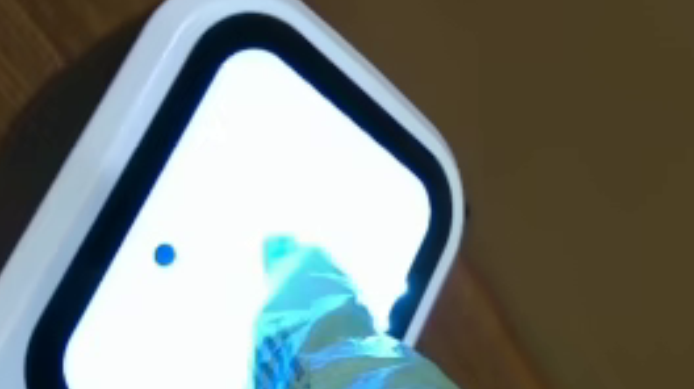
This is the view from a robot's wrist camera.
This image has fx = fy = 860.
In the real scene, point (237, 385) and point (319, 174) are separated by 4 centimeters, point to point.
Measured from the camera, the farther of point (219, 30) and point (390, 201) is point (390, 201).
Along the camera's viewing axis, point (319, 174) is 17 centimeters out.
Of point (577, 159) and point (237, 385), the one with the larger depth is point (577, 159).
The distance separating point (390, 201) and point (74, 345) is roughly 7 centimeters.
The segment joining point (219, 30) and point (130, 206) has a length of 4 centimeters.
